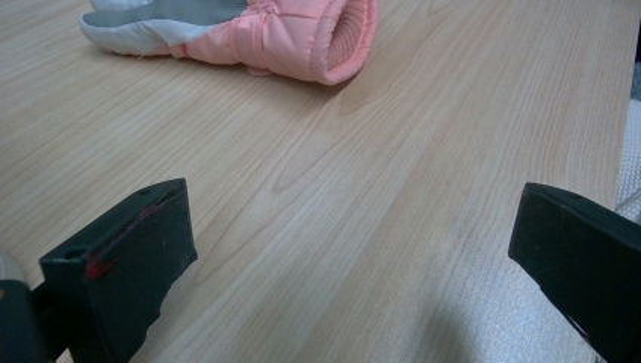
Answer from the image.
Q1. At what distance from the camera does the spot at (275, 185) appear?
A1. 15.0 cm

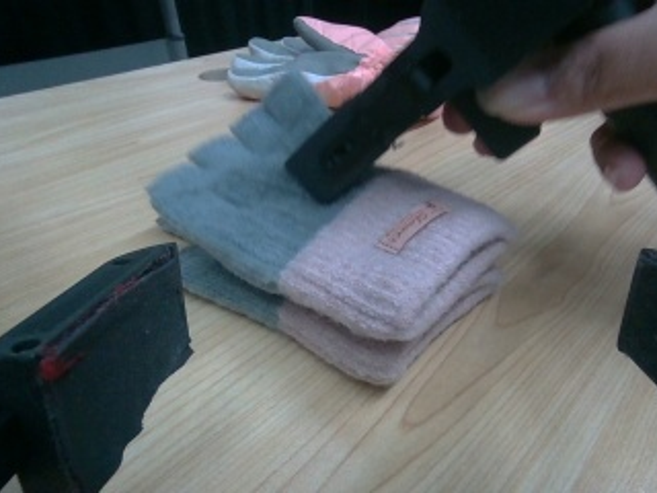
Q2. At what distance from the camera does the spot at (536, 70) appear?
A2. 12.4 cm

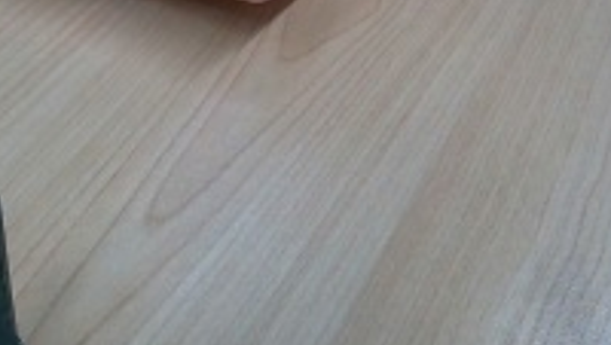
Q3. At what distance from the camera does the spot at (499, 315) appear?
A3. 12.8 cm

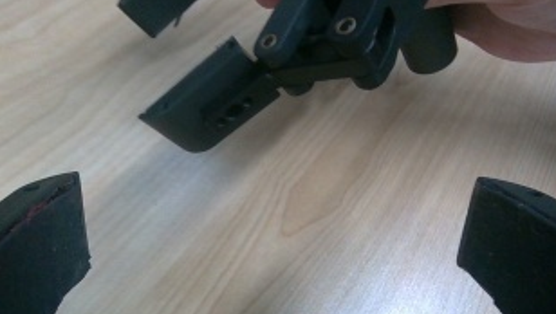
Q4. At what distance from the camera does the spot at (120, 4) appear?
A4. 17.7 cm

